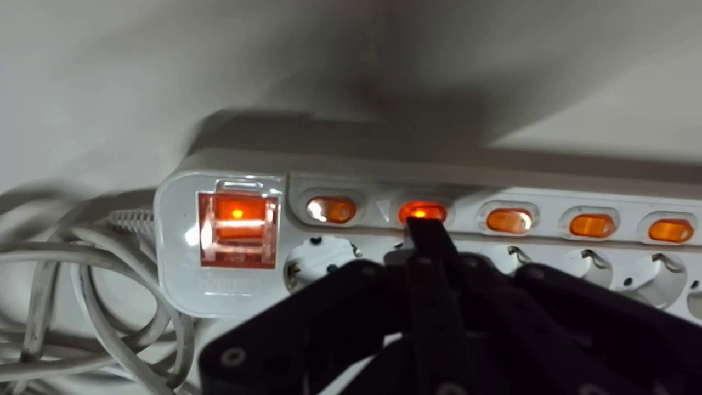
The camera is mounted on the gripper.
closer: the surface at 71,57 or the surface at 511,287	surface at 511,287
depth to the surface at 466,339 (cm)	9
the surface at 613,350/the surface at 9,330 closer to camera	surface at 613,350
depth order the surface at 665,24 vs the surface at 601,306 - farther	surface at 665,24
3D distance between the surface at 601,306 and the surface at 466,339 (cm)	4
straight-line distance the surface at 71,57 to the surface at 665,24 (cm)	28
